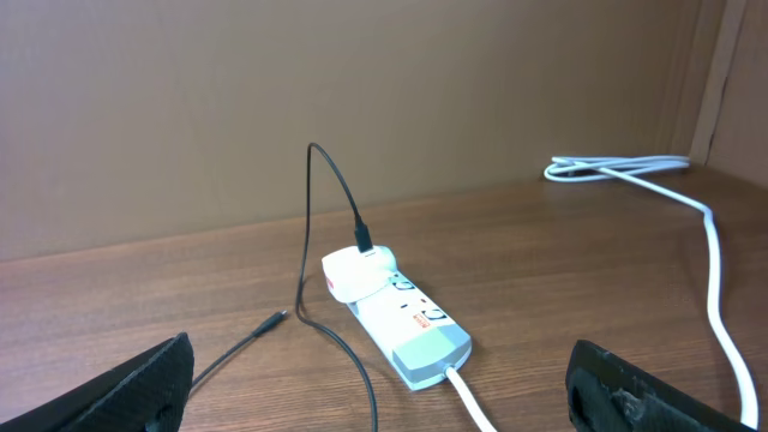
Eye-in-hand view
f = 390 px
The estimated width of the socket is 65 millimetres.
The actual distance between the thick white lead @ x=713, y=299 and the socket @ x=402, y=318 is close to 272 millimetres.
